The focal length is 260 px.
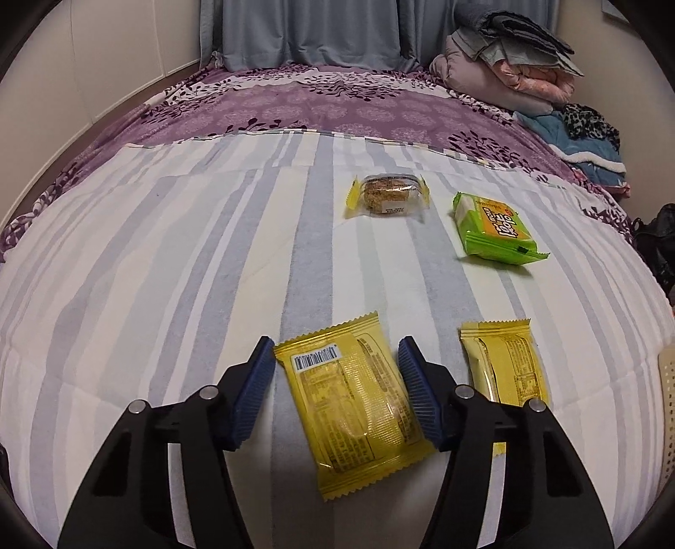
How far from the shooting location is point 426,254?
17.6 cm

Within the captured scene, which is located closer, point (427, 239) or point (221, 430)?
point (221, 430)

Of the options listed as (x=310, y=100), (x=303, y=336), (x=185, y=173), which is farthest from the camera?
(x=310, y=100)

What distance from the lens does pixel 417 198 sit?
0.200 m

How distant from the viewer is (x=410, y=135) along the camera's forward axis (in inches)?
19.14

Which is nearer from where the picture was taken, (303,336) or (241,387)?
(241,387)

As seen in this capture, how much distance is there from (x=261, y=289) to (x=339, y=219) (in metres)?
0.086

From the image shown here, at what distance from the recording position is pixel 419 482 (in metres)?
0.084

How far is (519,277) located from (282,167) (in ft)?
0.853

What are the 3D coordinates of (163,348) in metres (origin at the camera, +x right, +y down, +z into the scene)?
(-0.098, 0.041, 0.121)

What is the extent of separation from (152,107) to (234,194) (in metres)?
0.839

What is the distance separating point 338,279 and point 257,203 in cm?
11.3

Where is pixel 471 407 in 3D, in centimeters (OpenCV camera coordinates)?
(4.3, 4.1, 6.6)

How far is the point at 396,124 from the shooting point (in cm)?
51.6

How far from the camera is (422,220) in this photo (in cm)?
20.3

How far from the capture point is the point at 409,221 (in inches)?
7.85

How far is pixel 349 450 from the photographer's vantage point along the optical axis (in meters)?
0.089

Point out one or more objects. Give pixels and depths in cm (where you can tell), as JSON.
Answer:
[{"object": "green packet", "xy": [492, 228], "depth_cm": 16.4}, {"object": "bed", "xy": [169, 262], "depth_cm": 16.5}, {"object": "smaller yellow packet", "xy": [504, 363], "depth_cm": 11.1}, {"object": "clear-wrapped cake", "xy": [386, 194]}, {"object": "large yellow packet", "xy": [352, 406], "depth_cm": 10.1}]
